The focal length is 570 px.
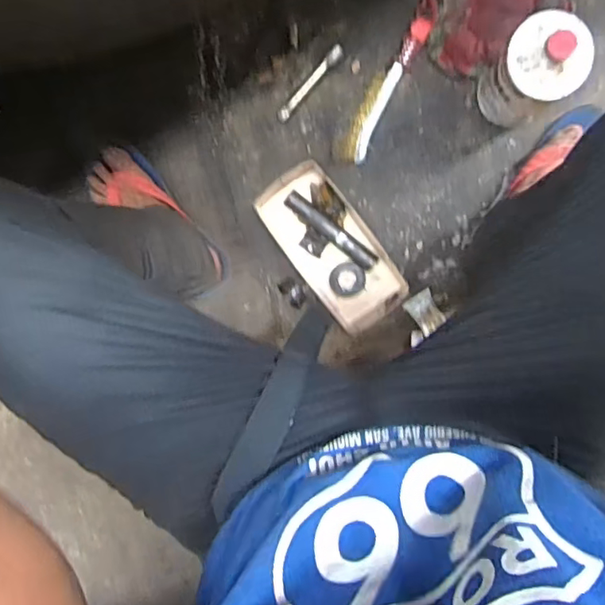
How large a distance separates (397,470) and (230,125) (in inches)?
23.57

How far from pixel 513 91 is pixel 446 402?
1.267 feet

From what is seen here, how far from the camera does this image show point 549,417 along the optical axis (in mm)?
434

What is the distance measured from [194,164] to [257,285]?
0.639 ft

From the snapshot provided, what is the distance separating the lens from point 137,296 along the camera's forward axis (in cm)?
42.6

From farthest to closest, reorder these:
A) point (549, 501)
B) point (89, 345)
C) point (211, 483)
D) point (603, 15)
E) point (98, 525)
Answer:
point (98, 525) > point (603, 15) > point (211, 483) > point (89, 345) > point (549, 501)

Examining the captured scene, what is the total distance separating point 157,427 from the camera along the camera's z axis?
430mm

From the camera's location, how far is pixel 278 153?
0.816 metres

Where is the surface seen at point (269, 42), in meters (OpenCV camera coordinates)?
(-0.045, -0.362, 0.798)

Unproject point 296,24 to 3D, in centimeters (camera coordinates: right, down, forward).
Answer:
(-0.9, -38.5, 79.2)

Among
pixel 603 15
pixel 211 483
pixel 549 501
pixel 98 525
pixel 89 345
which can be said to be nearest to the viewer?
pixel 549 501

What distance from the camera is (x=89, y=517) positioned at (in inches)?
35.14

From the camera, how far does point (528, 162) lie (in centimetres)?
74.9

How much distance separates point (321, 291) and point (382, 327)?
10.2 cm

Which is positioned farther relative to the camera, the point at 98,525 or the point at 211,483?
the point at 98,525

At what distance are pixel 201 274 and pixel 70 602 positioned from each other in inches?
17.75

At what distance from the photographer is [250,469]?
44.9cm

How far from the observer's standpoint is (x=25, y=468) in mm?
886

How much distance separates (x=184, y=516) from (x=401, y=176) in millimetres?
544

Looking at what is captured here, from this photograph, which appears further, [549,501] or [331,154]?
[331,154]

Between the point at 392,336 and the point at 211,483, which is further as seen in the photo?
the point at 392,336

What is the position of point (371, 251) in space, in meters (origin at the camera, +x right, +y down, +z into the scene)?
(0.097, -0.072, 0.803)

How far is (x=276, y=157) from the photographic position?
0.817 meters
